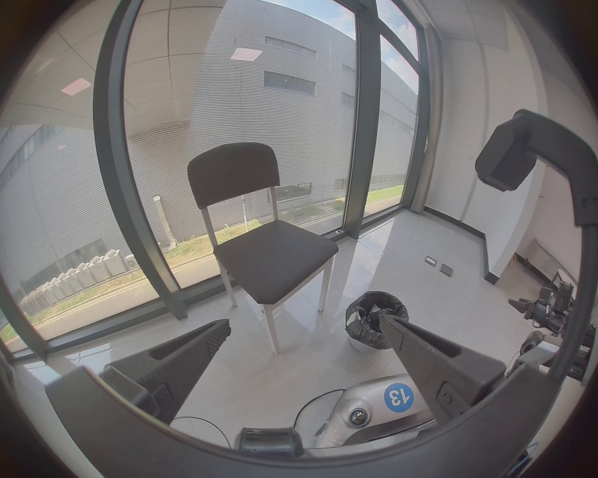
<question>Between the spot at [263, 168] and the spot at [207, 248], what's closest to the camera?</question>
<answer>spot at [263, 168]</answer>
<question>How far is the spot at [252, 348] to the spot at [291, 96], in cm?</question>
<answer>133.6</answer>
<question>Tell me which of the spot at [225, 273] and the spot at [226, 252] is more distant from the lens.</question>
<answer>spot at [225, 273]</answer>
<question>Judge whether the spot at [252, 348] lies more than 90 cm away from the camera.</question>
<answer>No</answer>
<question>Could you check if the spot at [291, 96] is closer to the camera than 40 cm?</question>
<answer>No</answer>
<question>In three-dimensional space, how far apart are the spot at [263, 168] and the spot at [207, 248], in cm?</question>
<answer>55.0</answer>
